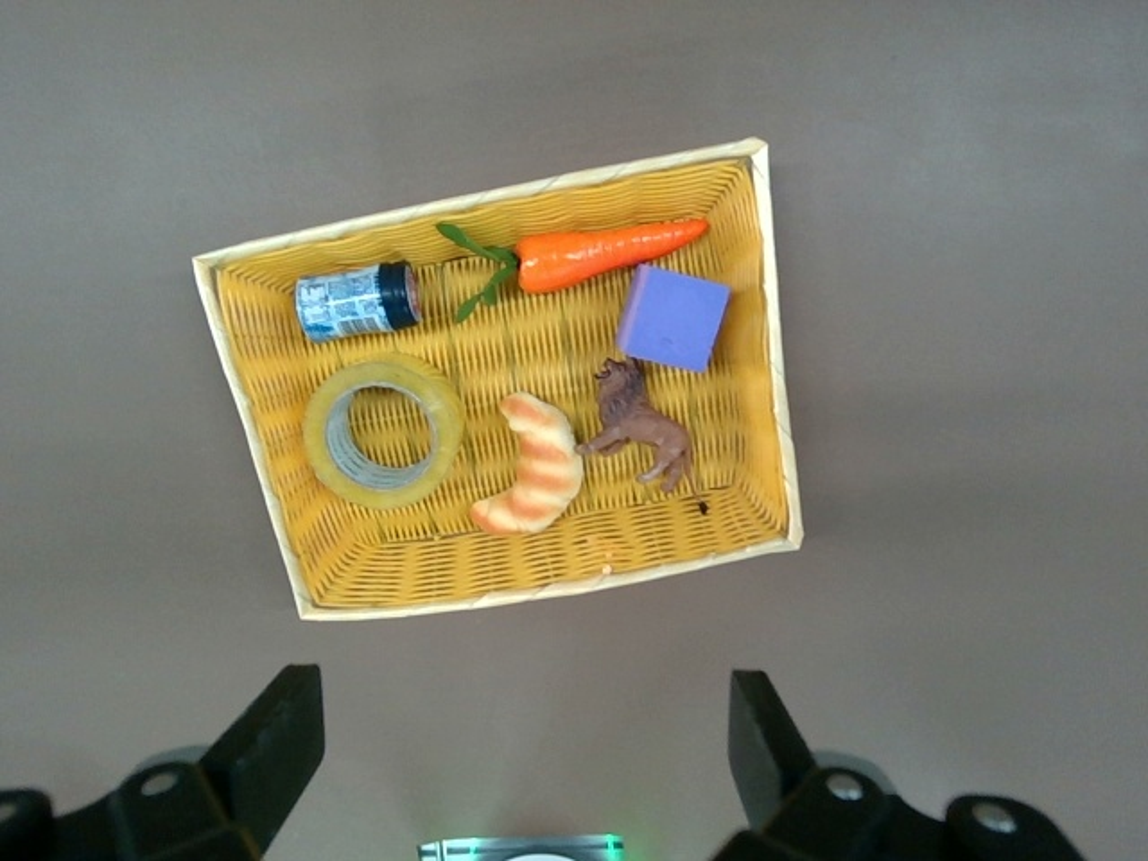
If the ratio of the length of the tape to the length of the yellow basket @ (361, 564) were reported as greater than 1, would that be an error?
yes
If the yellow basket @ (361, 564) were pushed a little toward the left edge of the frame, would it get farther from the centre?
yes
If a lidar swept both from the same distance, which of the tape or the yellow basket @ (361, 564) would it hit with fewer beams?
the tape
